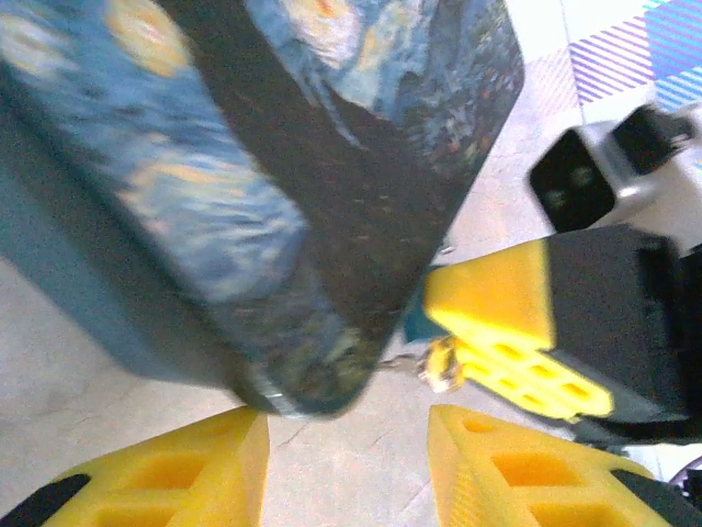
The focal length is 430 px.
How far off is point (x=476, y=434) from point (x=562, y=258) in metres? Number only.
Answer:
0.075
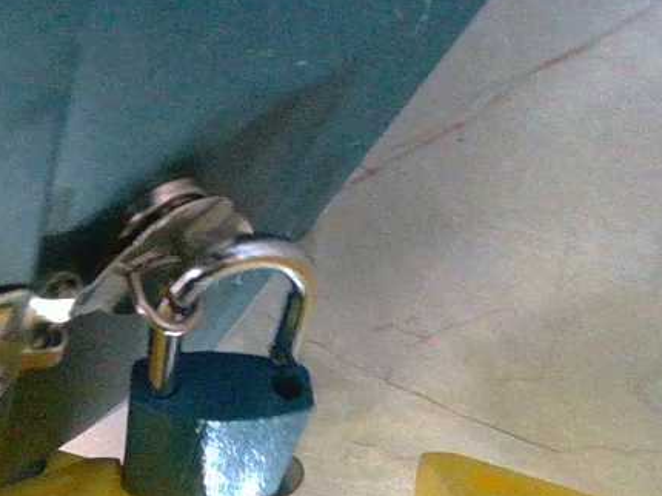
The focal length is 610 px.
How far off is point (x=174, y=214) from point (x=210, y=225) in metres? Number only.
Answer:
0.005
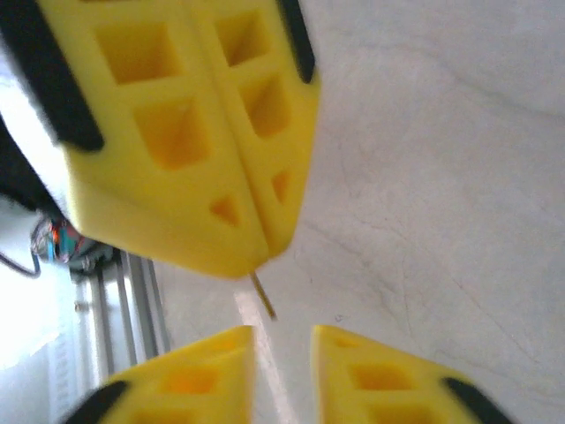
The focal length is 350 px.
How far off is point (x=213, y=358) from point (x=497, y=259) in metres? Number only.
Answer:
0.245
